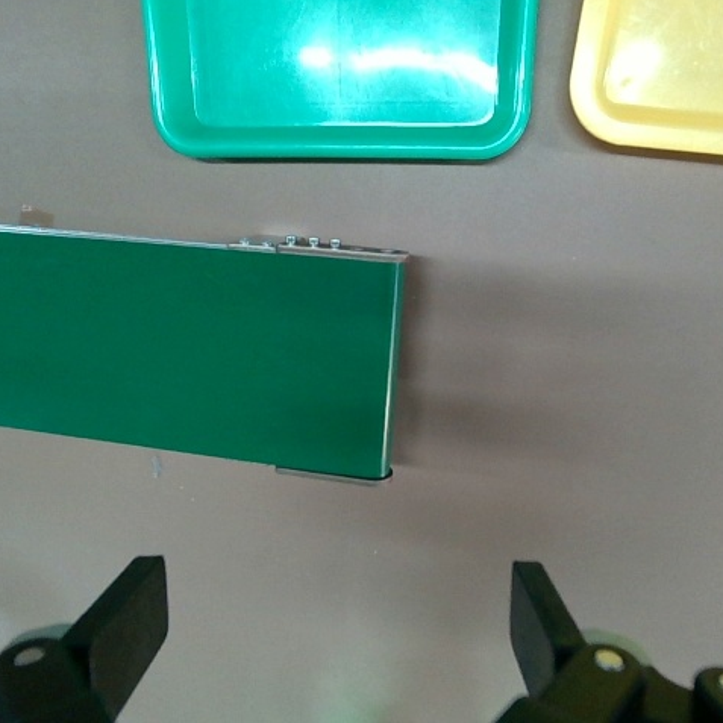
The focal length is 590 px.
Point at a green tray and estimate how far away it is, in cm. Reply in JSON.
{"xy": [384, 78], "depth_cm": 39.1}
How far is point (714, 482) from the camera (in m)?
0.44
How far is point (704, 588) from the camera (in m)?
0.47
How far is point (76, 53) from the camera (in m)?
0.42
